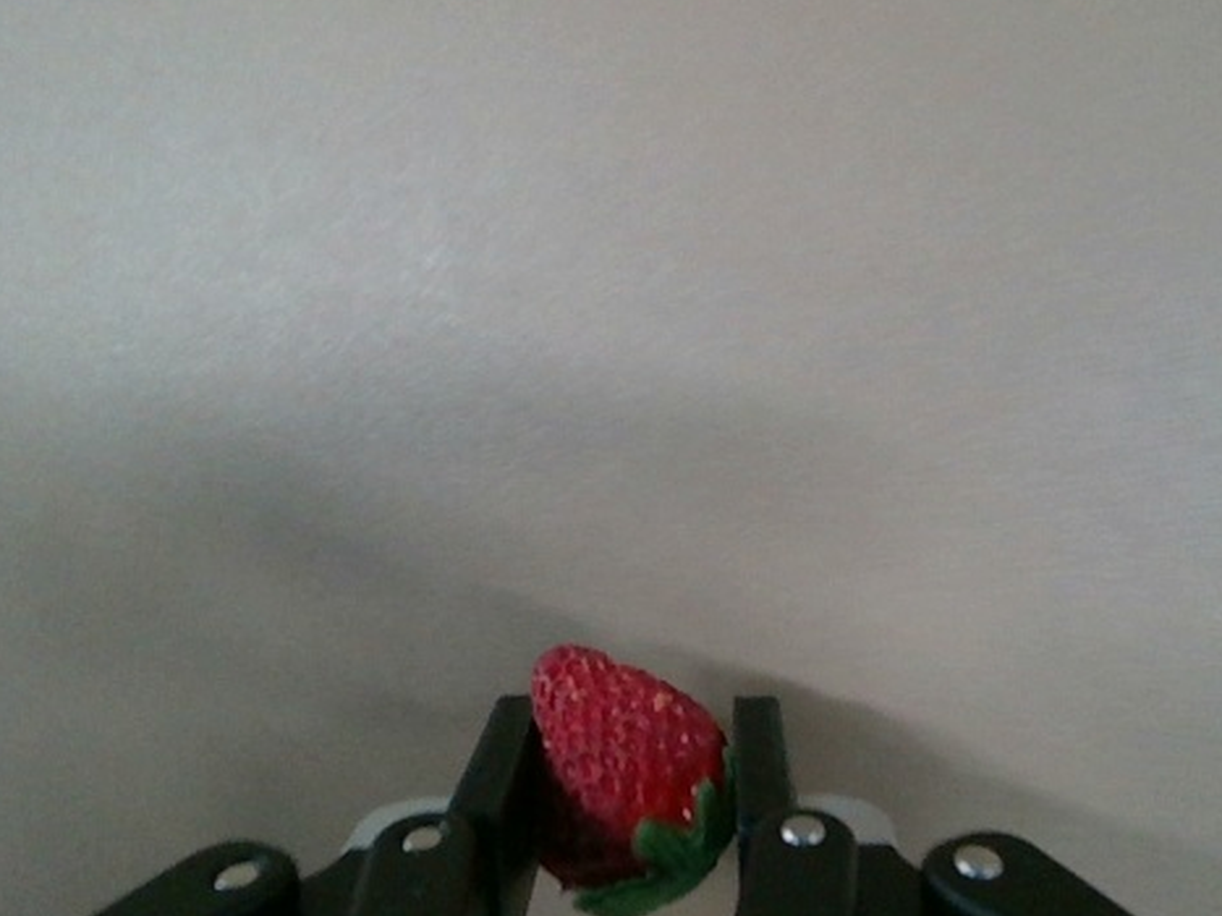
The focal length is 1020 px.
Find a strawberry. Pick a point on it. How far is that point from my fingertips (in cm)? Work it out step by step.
Where the fingertips would meet: at (638, 749), depth ≈ 16.4 cm
Strawberry: at (637, 810), depth ≈ 13.5 cm
Ahead = object depth − fingertip depth = 13.5 − 16.4 = -2.9 cm
Right of the fingertips ≈ 0.2 cm
Down from the fingertips ≈ -0.2 cm
Total distance = √(ahead² + right² + down²) = √((-2.9)² + 0.2² + (-0.2)²) = 2.9 cm
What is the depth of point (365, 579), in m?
0.20
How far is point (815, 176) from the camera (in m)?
0.19
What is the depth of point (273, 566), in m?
0.20
